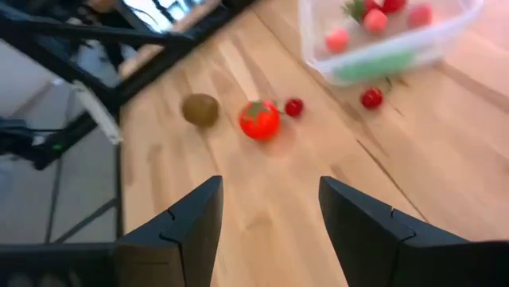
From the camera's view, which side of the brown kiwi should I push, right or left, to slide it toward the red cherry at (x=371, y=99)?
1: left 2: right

1

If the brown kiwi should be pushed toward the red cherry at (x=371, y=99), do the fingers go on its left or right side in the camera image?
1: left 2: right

1

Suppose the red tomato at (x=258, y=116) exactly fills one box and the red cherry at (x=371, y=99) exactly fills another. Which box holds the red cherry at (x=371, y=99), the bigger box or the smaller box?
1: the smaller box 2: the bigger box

1

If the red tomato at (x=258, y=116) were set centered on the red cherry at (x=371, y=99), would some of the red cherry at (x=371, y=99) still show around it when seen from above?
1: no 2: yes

1

